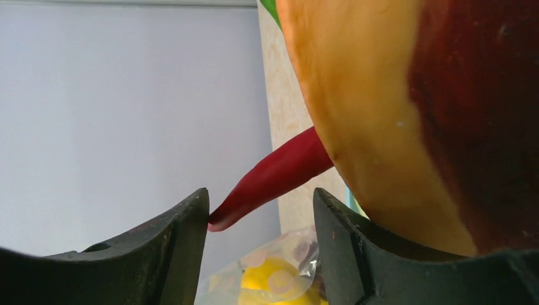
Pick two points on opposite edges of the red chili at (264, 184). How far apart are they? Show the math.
Physical size ≈ 1.7 cm
Opposite edges: (254, 166), (273, 199)
Size in pixels = √((273 − 254)² + (199 − 166)²) = 38 px
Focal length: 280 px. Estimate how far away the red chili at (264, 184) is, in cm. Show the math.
Distance from the camera = focal length × physical size ÷ size in pixels = 280 × 1.7 ÷ 38 = 12.5 cm
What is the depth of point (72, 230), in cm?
62.7
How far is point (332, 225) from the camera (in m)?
0.105
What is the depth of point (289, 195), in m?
0.587
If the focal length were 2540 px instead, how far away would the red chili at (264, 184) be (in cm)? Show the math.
Distance from the camera = focal length × physical size ÷ size in pixels = 2540 × 1.7 ÷ 38 = 113.6 cm
